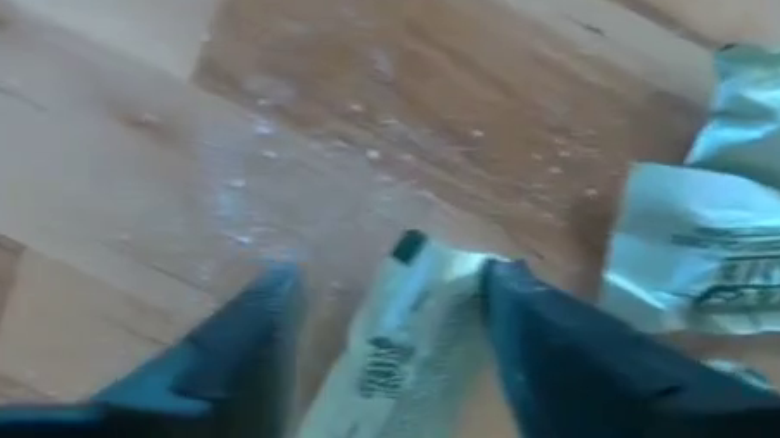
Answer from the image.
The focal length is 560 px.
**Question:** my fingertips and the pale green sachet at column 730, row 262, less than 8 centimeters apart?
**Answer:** yes

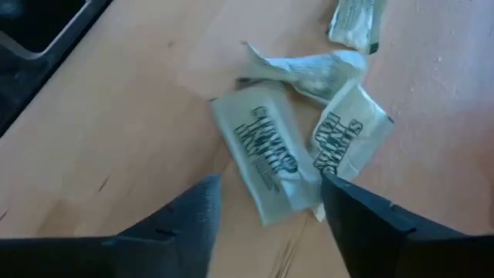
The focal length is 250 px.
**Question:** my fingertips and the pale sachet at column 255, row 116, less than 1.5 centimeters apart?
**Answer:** no

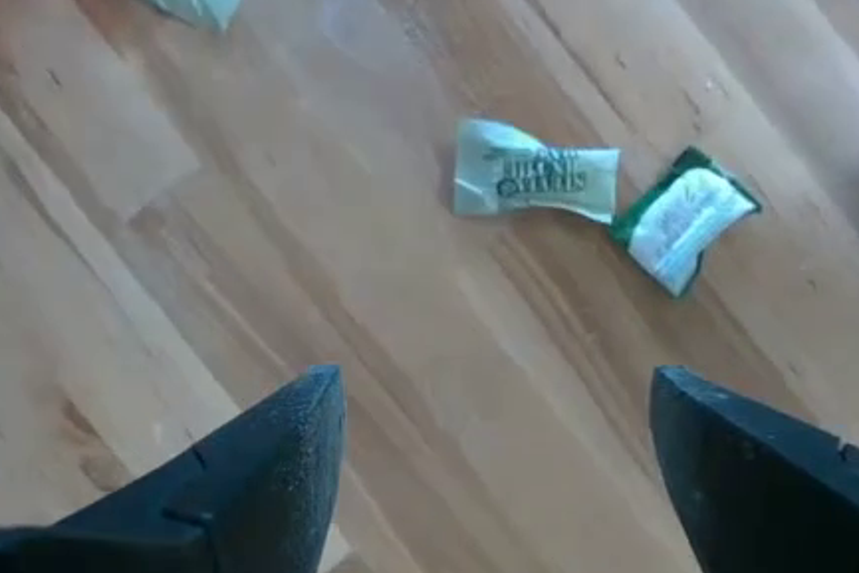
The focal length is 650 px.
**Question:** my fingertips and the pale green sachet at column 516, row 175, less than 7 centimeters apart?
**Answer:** no

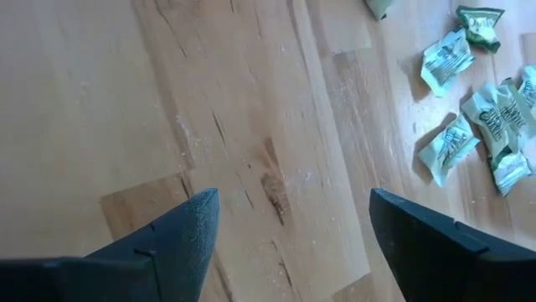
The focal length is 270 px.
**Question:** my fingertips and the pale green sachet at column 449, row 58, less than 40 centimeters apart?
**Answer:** yes

